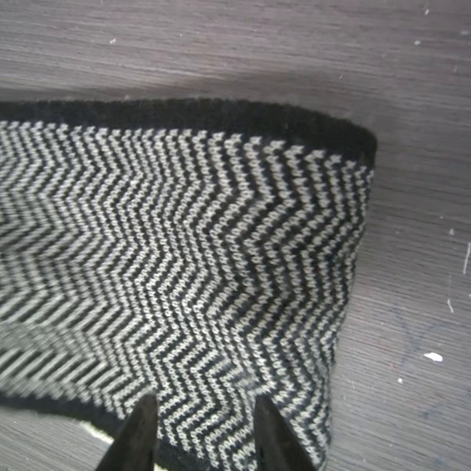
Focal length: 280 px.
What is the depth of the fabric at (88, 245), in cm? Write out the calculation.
Real span ≈ 20.8 cm
Opposite edges: (67, 415), (106, 102)
Apparent span = √((106 - 67)² + (415 - 102)²) = 315 px
Depth = focal length × real span / apparent span = 280 × 20.8 / 315 = 18.5 cm
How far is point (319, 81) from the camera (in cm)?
15.8
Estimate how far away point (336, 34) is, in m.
0.15
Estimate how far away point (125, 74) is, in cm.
18.4
